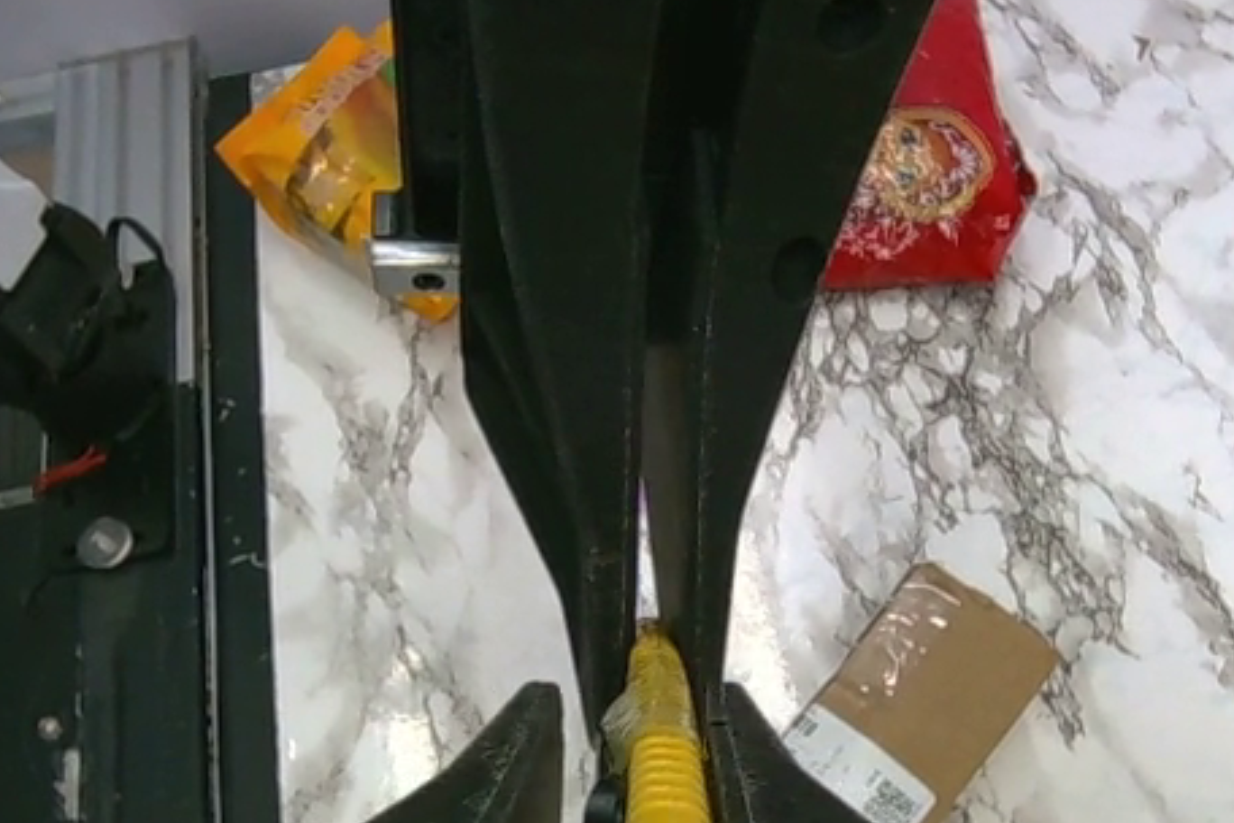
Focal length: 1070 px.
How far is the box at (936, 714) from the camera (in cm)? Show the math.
True size ≈ 6.9 cm
Edge pixels: (853, 650), (988, 754)
Size in pixels = √((988 − 853)² + (754 − 650)²) = 170 px
Depth = focal length × true size ÷ size in pixels = 1070 × 6.9 ÷ 170 = 43.4 cm
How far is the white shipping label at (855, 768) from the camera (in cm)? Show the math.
True size ≈ 6.3 cm
Edge pixels: (795, 721), (920, 820)
Size in pixels = √((920 − 795)² + (820 − 721)²) = 159 px
Depth = focal length × true size ÷ size in pixels = 1070 × 6.3 ÷ 159 = 42.4 cm
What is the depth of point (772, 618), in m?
0.536
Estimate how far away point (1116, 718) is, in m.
0.505
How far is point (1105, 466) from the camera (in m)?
0.558
